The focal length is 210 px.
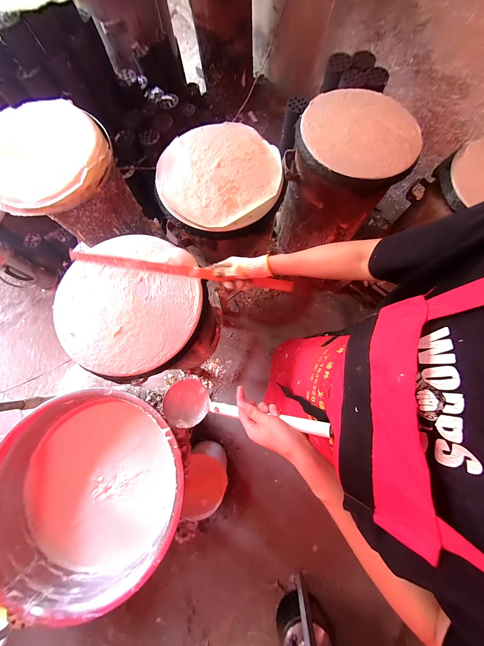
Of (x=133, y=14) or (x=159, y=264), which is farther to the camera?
(x=133, y=14)

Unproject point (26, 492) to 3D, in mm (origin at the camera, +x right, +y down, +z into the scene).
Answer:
(-639, 502, 613)

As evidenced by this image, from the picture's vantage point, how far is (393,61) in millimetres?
1122

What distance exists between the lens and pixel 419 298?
23.3cm

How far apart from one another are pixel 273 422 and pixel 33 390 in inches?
69.48

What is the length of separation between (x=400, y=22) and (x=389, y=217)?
935mm

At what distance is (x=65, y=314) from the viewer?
1.749 ft

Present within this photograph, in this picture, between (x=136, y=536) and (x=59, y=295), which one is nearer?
(x=59, y=295)

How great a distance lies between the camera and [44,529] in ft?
1.98

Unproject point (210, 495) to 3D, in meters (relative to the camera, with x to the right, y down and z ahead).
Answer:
(-0.149, 0.818, 0.979)

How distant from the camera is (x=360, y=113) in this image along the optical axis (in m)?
0.67

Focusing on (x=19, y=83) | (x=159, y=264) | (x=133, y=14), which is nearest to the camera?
(x=159, y=264)

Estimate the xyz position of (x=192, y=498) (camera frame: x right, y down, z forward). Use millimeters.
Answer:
(-223, 785, 924)

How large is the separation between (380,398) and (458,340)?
3.51 inches

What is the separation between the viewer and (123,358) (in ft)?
1.67

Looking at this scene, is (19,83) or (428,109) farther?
(428,109)

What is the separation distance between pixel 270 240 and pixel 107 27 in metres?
1.24

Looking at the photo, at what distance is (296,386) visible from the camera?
0.54 metres

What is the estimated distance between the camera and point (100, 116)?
0.94 m

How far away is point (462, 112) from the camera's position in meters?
1.03

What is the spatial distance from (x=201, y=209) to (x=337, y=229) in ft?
1.90

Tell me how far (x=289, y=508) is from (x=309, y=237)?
150.5 centimetres

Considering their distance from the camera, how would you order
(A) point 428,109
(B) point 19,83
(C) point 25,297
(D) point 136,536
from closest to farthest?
(D) point 136,536 → (B) point 19,83 → (A) point 428,109 → (C) point 25,297
